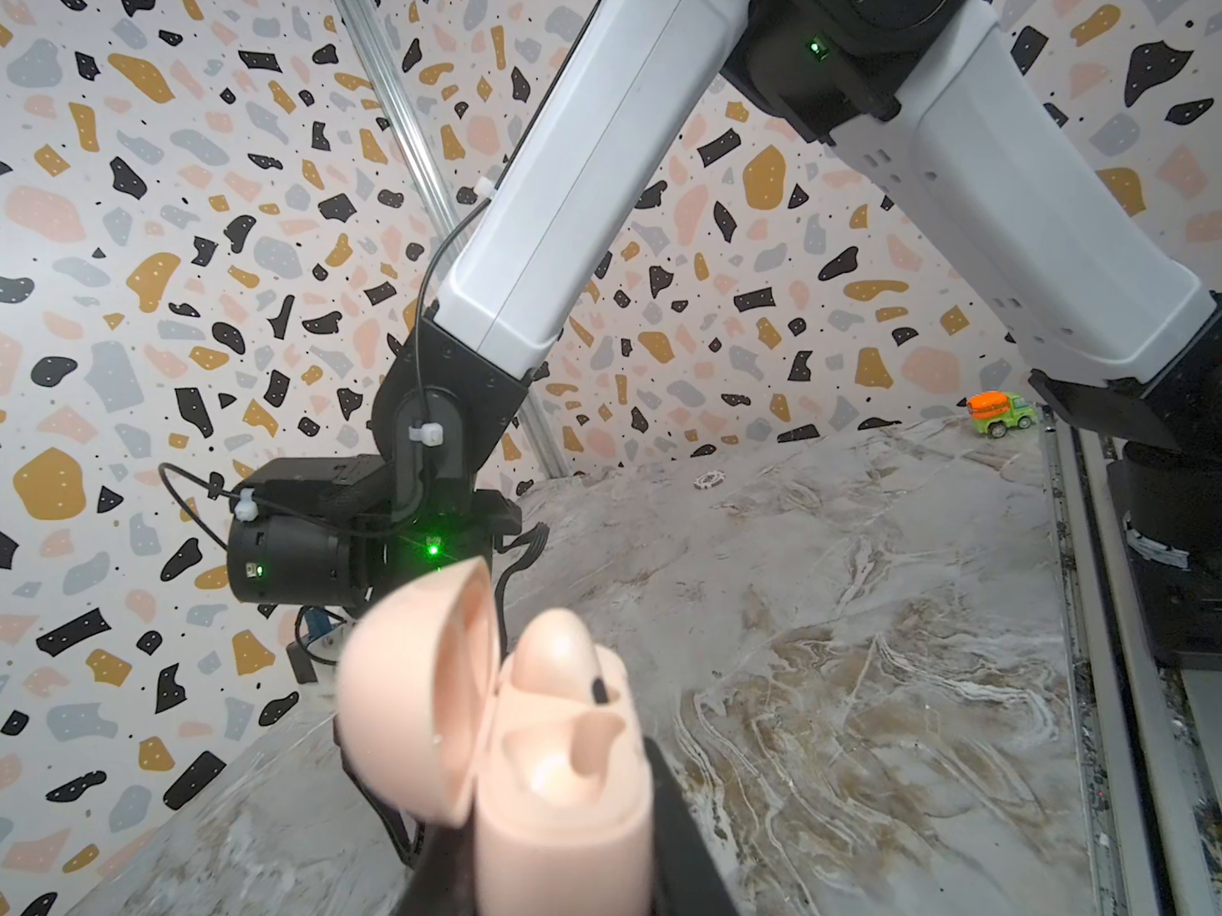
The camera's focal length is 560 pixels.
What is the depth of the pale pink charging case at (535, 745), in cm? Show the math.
True size ≈ 3.1 cm
Edge pixels: (439, 824), (626, 672)
Size in the image = √((626 − 439)² + (824 − 672)²) = 241 px
Depth = focal length × true size ÷ size in the image = 560 × 3.1 ÷ 241 = 7.2 cm
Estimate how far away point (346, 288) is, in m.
0.82
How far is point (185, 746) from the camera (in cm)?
61.5
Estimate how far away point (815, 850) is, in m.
0.29
